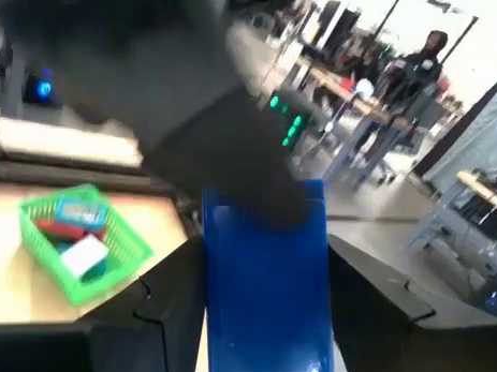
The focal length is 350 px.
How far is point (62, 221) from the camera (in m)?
0.458
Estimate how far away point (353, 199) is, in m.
3.488
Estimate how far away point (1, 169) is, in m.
0.518
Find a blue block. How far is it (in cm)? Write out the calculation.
Position in the image: (268, 263)
Edges: (208, 287), (328, 282)
Size in pixels = sqrt((328 - 208)^2 + (287 - 282)^2) = 120 px
Actual size ≈ 3.2 cm
Depth = focal length * actual size / size in pixels = 350 * 3.2 / 120 = 9.3 cm
